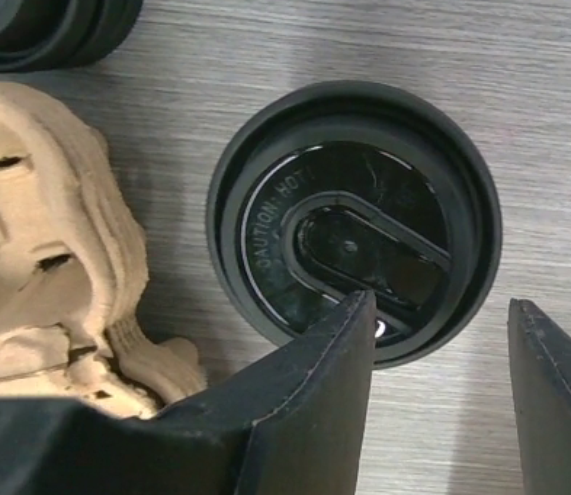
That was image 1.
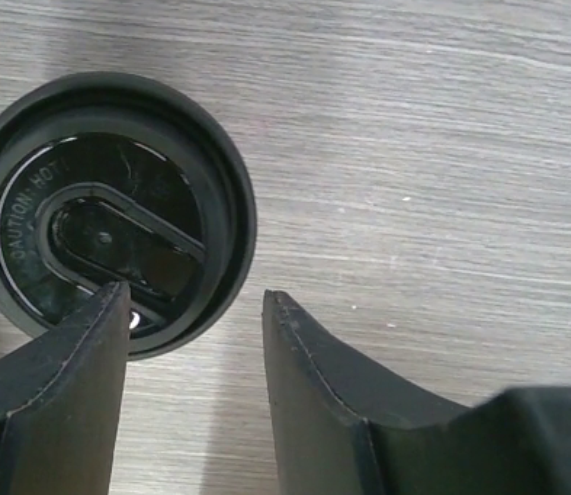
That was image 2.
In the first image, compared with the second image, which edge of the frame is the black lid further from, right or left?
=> left
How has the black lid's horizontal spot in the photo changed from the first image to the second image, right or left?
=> left
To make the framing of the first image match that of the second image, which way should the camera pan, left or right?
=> right
